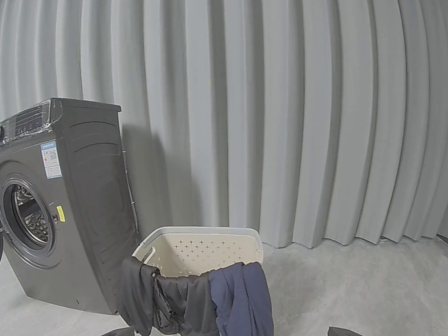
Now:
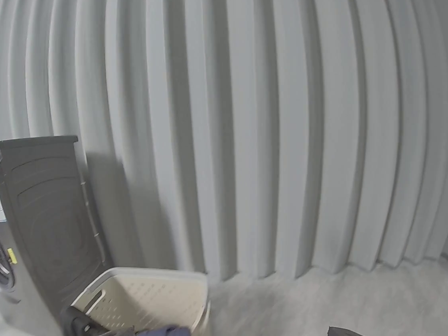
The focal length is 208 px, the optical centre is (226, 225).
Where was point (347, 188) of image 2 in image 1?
[359, 169]
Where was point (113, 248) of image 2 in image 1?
[142, 219]
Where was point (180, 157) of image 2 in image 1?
[216, 132]
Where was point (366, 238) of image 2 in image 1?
[373, 214]
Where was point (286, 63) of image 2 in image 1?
[313, 57]
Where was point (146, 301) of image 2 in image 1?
[191, 259]
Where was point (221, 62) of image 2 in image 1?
[257, 51]
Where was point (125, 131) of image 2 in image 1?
[165, 105]
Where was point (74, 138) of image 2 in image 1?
[118, 108]
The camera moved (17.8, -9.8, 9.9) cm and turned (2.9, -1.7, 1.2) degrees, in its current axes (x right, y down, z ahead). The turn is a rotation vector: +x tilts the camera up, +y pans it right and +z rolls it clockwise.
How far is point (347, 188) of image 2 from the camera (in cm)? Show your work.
Same point in image 1: (359, 169)
Lens distortion: too large to triangulate
Depth: about 89.8 cm
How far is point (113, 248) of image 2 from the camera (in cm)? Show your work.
Same point in image 1: (142, 219)
Lens distortion: too large to triangulate
Depth: about 107.4 cm
